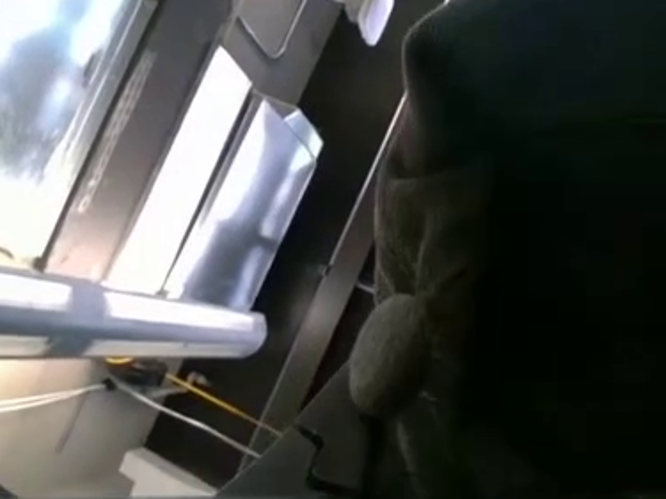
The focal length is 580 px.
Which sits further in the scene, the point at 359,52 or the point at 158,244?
the point at 359,52

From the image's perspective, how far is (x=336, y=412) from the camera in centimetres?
7.7

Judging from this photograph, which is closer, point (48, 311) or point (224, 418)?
point (48, 311)

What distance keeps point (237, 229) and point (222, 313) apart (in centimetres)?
57.2

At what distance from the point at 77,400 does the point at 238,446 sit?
3.455 feet

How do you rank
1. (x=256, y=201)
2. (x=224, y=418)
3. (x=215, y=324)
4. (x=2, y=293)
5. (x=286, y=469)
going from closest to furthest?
1. (x=286, y=469)
2. (x=2, y=293)
3. (x=215, y=324)
4. (x=256, y=201)
5. (x=224, y=418)

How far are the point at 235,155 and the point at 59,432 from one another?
159.0cm

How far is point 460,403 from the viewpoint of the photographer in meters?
0.080

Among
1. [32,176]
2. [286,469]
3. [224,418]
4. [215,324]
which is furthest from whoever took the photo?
[224,418]

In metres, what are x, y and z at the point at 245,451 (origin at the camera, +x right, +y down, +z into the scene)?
(-0.527, 1.232, 3.450)

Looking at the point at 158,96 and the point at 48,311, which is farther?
the point at 158,96

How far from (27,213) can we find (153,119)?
0.511 meters

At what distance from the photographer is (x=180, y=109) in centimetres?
202.6

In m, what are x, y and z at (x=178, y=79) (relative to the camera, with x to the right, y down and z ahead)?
(-0.531, -0.584, 2.017)

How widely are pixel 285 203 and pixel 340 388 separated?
3068mm

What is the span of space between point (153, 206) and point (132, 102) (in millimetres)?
361

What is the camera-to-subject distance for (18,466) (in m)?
2.519

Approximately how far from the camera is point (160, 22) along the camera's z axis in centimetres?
194.5

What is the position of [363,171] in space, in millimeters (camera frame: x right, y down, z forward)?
(183, -465, 3494)

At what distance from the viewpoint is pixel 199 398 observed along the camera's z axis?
3.516 meters

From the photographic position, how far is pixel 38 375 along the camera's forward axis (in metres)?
2.507

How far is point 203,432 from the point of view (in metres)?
3.537

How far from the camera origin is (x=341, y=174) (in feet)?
11.542
